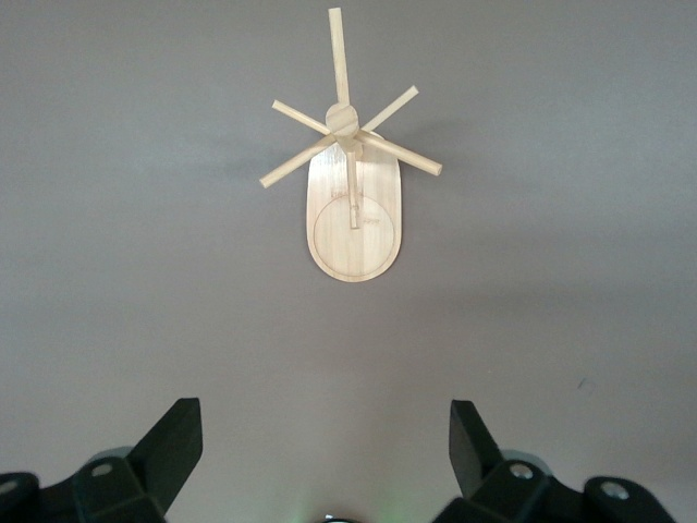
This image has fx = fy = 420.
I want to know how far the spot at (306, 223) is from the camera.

Approx. 618 mm

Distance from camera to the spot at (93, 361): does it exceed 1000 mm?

Nope

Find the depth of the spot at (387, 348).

Approx. 660 mm

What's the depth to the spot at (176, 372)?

Approx. 682 mm

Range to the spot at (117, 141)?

Approx. 620 mm

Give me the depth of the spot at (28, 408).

Approx. 703 mm

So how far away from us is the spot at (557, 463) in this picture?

Approx. 683 mm

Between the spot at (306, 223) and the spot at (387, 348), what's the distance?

Approx. 229 mm

